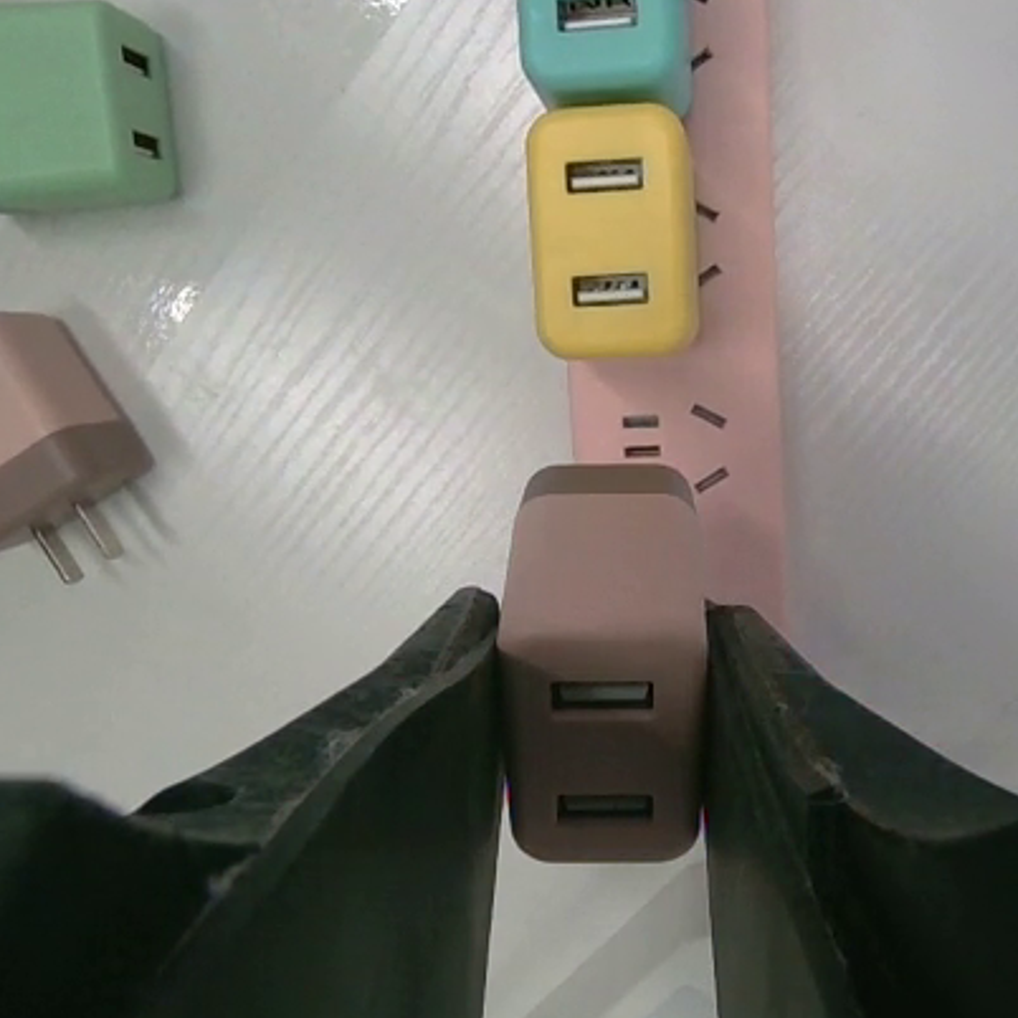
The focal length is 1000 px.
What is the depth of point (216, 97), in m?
0.23
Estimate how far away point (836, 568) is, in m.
0.24
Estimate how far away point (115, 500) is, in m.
0.25
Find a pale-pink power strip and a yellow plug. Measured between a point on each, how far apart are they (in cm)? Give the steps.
Pale-pink power strip: pixel (710, 398), depth: about 20.8 cm
Yellow plug: pixel (609, 168), depth: about 16.0 cm
Gap in the image plane: about 3.9 cm
Depth gap = 20.8 - 16.0 = 4.8 cm
Distance = sqrt(gap in the image plane^2 + depth gap^2) = sqrt(3.9^2 + 4.8^2) = 6.2 cm
